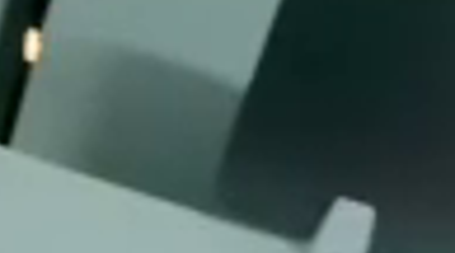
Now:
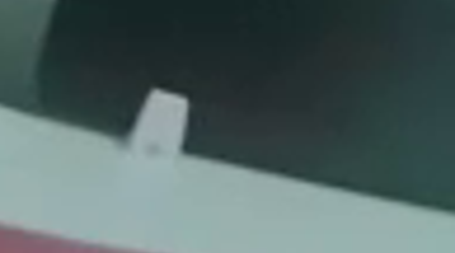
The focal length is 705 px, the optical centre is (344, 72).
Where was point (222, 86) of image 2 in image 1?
[410, 196]
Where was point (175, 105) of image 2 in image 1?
[361, 214]
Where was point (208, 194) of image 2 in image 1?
out of view
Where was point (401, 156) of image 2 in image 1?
out of view
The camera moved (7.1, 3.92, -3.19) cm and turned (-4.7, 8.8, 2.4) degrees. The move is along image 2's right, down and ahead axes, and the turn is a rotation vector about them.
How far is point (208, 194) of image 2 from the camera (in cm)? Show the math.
Match in image 1: out of view, so can't triangulate
Depth ≈ 57.5 cm
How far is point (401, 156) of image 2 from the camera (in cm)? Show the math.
Match in image 1: out of view, so can't triangulate
Depth ≈ 68.9 cm
